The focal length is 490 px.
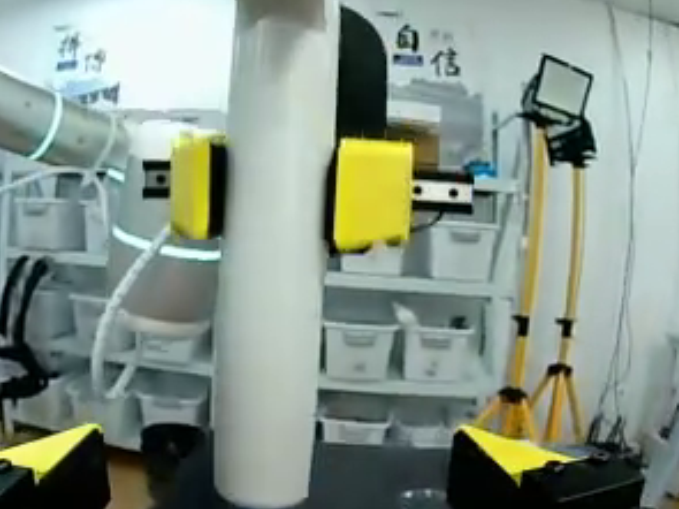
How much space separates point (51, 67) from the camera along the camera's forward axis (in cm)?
243.6

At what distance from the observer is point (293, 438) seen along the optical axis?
0.105m

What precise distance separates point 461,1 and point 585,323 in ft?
6.096

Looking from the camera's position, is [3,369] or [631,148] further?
[631,148]

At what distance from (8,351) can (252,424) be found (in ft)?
5.986

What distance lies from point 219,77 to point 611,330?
8.254 feet

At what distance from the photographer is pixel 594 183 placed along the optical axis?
2357mm

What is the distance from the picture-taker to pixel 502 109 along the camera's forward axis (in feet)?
7.790

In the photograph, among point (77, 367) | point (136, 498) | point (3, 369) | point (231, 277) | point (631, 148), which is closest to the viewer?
point (231, 277)

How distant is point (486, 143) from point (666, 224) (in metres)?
1.217

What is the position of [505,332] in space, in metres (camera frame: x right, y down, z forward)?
(0.791, 0.364, 2.194)

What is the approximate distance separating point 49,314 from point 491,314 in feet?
6.818

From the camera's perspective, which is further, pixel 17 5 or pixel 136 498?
pixel 17 5

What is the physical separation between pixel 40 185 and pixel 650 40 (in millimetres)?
3712

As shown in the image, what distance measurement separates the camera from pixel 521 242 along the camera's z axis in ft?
5.985

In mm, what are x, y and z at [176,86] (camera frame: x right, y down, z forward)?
(-865, -918, 2414)

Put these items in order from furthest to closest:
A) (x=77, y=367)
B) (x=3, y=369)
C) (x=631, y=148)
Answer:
(x=631, y=148)
(x=77, y=367)
(x=3, y=369)

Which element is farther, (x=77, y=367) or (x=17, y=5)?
(x=17, y=5)

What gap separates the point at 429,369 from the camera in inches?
74.68

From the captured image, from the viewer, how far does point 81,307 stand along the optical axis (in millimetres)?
1901

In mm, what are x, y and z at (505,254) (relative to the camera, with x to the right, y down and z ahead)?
(752, -2, 2113)

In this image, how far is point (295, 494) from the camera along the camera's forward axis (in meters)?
0.106

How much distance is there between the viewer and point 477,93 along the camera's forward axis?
7.805 ft
